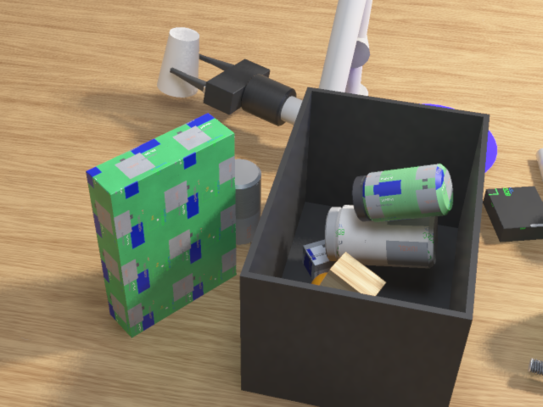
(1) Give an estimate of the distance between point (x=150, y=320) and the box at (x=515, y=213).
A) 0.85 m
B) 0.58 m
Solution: B) 0.58 m
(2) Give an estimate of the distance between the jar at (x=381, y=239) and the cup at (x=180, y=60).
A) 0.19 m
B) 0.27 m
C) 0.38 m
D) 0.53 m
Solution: D) 0.53 m
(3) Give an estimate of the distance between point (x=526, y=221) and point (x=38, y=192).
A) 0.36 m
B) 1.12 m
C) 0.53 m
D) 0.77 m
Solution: D) 0.77 m
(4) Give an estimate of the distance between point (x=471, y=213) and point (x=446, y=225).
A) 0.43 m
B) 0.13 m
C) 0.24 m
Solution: C) 0.24 m
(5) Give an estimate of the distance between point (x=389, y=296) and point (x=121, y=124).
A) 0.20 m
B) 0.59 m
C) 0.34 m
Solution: B) 0.59 m
